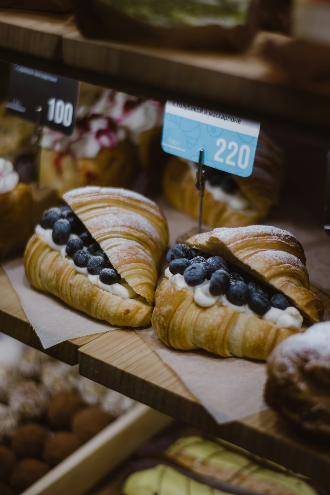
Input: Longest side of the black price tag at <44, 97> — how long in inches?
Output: Approximately 3 inches.
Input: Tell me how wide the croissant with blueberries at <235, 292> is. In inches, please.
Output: Approximately 5 inches.
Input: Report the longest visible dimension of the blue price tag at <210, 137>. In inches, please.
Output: Approximately 3 inches.
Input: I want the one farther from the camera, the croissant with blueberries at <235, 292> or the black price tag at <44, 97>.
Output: The black price tag.
